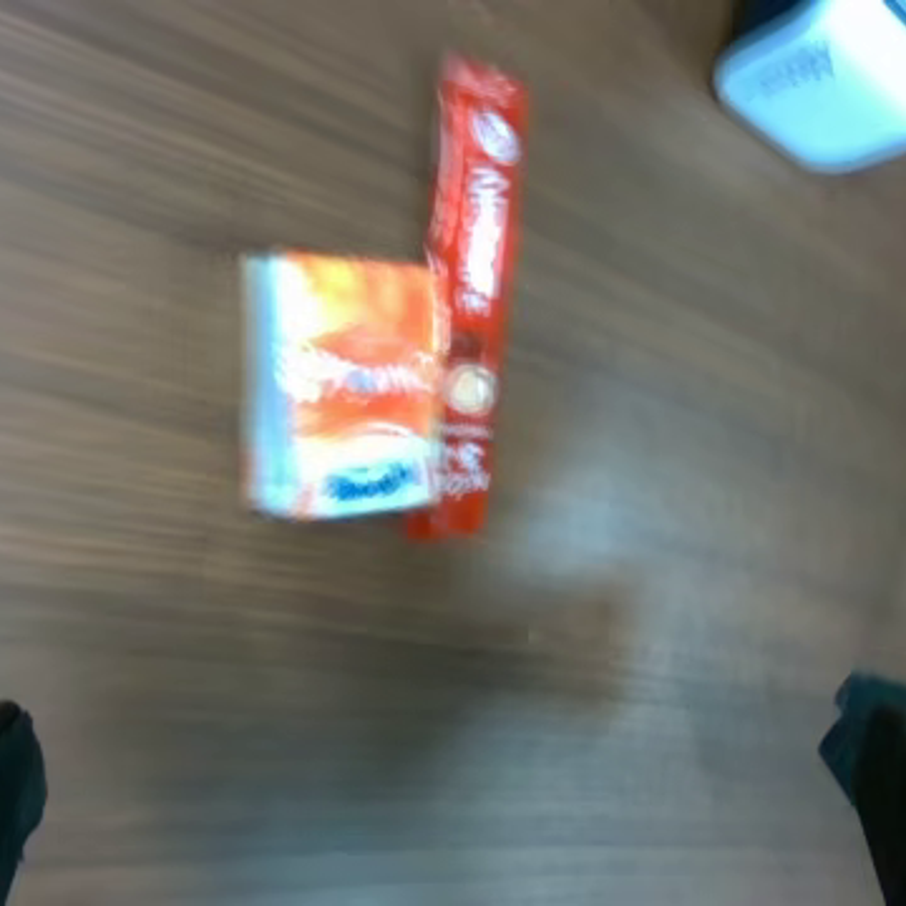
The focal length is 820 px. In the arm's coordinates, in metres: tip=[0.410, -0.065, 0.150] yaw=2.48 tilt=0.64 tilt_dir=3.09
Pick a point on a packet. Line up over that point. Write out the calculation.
Packet: at (474, 235)
Going straight down, the gripper lands at: (151, 517)
Gap right in the image ≈ 0.103 m
Gap up in the image ≈ 0.087 m
Image right, in the arm's axes = (cos(yaw), sin(yaw)) = (cos(2.48), sin(2.48)) = (-0.789, 0.614)
Image up, in the arm's axes = (-sin(yaw), cos(yaw)) = (-0.614, -0.789)
Move = gap right × image right + gap up × image up = 0.103 × (-0.789, 0.614) + 0.087 × (-0.614, -0.789) = (-0.135, -0.005) m
Goal = tip + move = (0.410, -0.065) + (-0.135, -0.005) = (0.275, -0.070) m
Length of the move = √((-0.135)² + (-0.005)²) = 0.135 m
Already lined up (within 0.02 m)? 0.135 ≥ 0.02, so no
